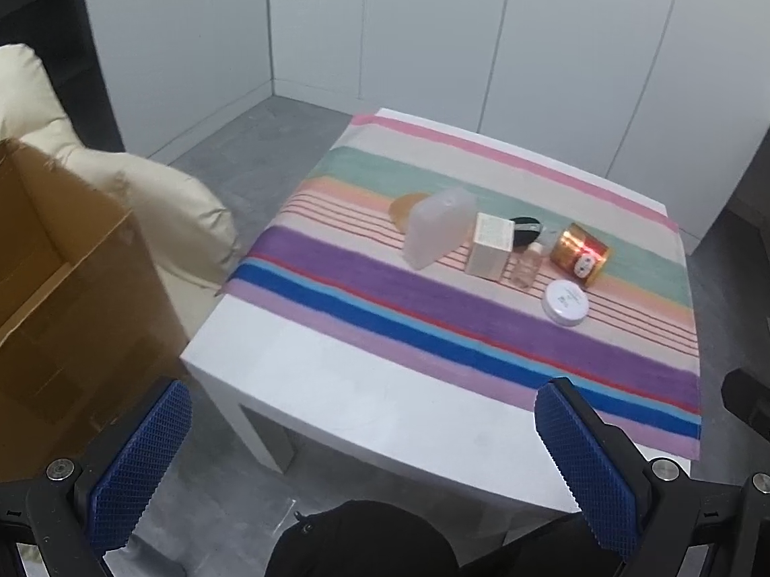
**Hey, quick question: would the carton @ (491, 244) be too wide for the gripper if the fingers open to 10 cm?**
no

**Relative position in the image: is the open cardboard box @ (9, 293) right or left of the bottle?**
left

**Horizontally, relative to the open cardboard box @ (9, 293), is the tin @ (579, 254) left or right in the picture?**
right

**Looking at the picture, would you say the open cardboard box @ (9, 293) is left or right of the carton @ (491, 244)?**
left

